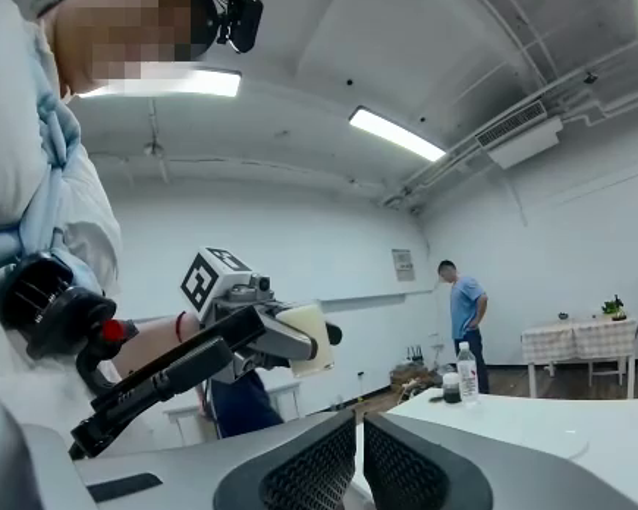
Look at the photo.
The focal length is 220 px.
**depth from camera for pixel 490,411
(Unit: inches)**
Maybe 17.8 inches.

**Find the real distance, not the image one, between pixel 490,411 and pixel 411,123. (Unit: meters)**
Just about 3.059 meters.

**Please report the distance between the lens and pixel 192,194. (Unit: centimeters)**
Around 260.1 centimeters.

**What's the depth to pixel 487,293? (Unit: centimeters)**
Pixel 487,293 sits about 269.0 centimeters away.

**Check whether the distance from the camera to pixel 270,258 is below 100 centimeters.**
No

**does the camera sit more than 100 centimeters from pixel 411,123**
Yes

